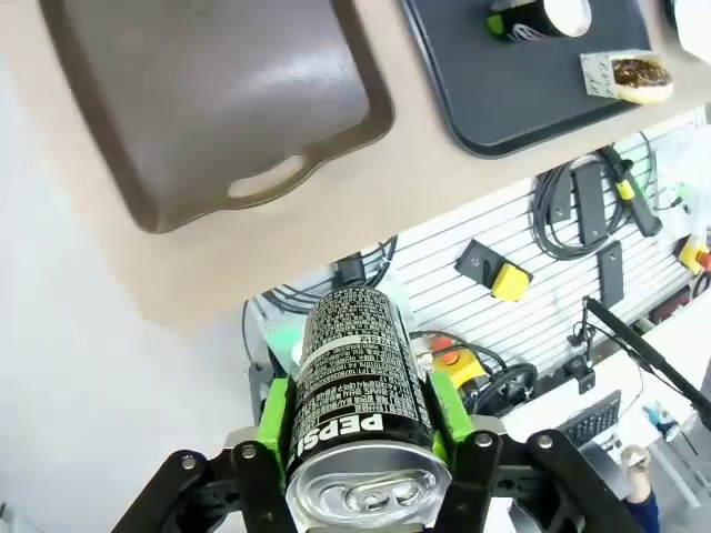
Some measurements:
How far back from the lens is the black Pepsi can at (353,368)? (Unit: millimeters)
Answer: 128 mm
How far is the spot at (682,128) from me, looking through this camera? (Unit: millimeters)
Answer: 618 mm
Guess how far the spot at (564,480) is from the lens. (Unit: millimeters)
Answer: 85 mm
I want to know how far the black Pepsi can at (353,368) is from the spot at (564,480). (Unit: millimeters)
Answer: 73 mm
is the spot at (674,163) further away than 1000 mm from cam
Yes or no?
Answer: no
